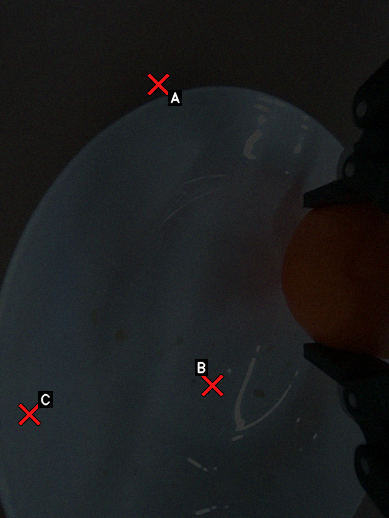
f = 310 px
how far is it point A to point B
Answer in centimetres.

approximately 15.5 centimetres

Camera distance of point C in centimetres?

approximately 10.7 centimetres

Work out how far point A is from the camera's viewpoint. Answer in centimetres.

approximately 15.5 centimetres

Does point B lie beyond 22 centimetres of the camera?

no

